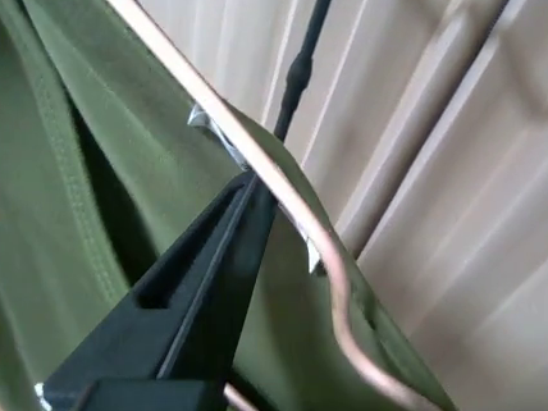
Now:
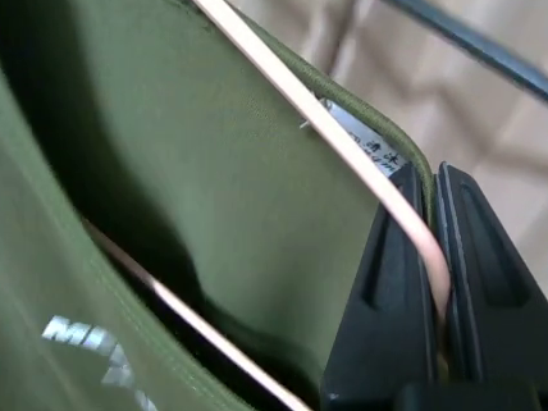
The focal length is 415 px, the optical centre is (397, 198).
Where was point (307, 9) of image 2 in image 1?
[444, 2]
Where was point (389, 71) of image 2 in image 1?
[526, 78]
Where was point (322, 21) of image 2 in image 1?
[456, 16]
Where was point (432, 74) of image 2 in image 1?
out of view
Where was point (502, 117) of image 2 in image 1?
out of view
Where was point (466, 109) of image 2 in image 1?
out of view
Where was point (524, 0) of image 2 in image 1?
out of view
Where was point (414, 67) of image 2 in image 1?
out of view
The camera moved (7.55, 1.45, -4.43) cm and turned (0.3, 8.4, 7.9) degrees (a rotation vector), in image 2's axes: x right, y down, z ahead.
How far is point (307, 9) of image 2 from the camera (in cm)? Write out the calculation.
In image 1: (444, 2)
Lens distortion: small
Without the rotation = (444, 2) rotated by (-0.3, -8.4, -7.9) degrees = (356, 4)
Disparity in x = 356 - 307 = 49 px
Pixels from centre = 356 - 397 = -41 px
Depth = (focal length * move right - pixels from centre * move ahead) / disparity = (415 * 7.55 - (-41) * (-4.43)) / 49 = (3133.25 - 181.63) / 49 = 2951.62 / 49 = 60.2 cm
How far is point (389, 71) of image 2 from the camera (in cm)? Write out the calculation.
In image 1: (526, 78)
Lens distortion: small
Without the rotation = (526, 78) rotated by (-0.3, -8.4, -7.9) degrees = (445, 72)
Disparity in x = 445 - 389 = 56 px
Pixels from centre = 445 - 397 = 48 px
Depth = (focal length * move right - pixels from centre * move ahead) / disparity = (415 * 7.55 - 48 * (-4.43)) / 56 = (3133.25 - (-212.64)) / 56 = 3345.89 / 56 = 59.7 cm
